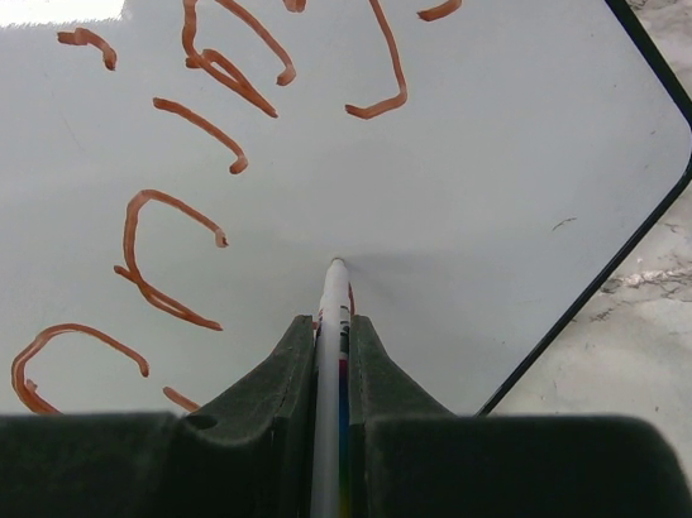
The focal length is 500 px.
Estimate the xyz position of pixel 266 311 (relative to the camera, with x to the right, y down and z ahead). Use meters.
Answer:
(-0.030, 0.020, 0.191)

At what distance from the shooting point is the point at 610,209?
0.219 meters

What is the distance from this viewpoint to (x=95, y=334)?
17.7cm

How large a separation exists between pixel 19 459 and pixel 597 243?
0.776ft

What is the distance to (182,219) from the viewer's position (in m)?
0.170

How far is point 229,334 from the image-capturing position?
0.191 m

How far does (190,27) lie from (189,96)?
20mm

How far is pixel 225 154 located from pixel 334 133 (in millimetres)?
38

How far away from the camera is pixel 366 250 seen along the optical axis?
0.633 feet

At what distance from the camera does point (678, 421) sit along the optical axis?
234 mm

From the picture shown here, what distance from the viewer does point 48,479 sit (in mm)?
32

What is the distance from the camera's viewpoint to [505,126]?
190 mm

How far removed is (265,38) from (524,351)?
0.588 feet

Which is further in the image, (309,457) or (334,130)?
(334,130)

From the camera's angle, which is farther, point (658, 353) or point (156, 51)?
point (658, 353)

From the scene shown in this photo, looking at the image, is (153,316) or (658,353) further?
(658,353)

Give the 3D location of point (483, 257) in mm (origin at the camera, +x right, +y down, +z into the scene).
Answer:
(59, -1, 210)

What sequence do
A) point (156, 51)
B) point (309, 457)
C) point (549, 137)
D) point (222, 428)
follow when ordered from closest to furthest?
1. point (222, 428)
2. point (309, 457)
3. point (156, 51)
4. point (549, 137)

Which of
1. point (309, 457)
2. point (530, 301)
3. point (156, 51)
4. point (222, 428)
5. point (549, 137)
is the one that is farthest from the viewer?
point (530, 301)

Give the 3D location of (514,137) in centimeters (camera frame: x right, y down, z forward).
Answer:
(6.6, -4.8, 19.2)

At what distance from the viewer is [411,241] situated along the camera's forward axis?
7.76 inches

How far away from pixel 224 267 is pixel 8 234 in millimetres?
68
